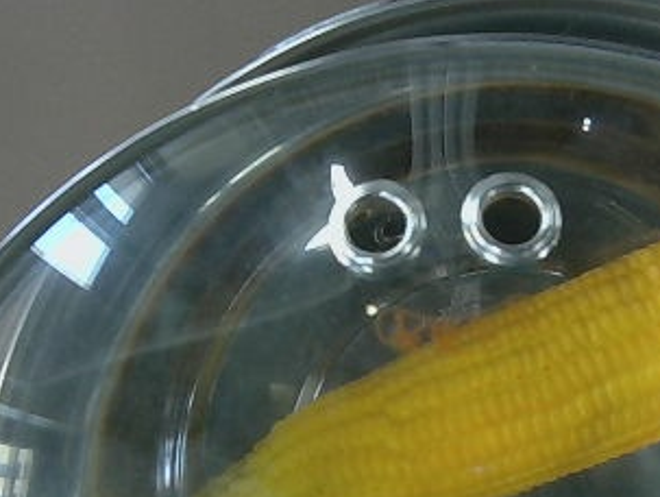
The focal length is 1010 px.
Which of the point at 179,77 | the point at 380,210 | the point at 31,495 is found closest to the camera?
the point at 31,495

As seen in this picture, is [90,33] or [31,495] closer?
[31,495]

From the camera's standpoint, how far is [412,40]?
0.648 ft

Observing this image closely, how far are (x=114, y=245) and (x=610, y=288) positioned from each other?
12.2cm

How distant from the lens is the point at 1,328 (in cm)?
20.7

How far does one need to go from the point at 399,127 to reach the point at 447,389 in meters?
0.071

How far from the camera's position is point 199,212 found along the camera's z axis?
0.733ft

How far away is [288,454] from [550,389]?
6.9 centimetres

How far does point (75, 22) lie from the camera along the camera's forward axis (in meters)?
0.361

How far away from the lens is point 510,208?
24.9 centimetres

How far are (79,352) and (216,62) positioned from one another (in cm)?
15.8

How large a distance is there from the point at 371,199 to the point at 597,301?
0.209ft

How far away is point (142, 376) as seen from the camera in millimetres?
238

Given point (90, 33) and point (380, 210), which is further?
point (90, 33)

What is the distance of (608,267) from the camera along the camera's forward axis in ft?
0.837

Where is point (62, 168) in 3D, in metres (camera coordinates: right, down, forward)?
(-0.091, -0.027, 0.359)

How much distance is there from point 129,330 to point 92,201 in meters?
0.037

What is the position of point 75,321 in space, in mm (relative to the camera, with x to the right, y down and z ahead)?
(-54, 16, 219)

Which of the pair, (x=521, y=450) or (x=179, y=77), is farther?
(x=179, y=77)

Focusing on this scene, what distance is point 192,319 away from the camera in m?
0.245

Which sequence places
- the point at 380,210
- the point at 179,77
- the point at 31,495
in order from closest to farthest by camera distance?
the point at 31,495, the point at 380,210, the point at 179,77

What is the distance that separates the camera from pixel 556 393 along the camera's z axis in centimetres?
24.5

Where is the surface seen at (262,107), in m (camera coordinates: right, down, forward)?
(-0.013, -0.028, 0.206)
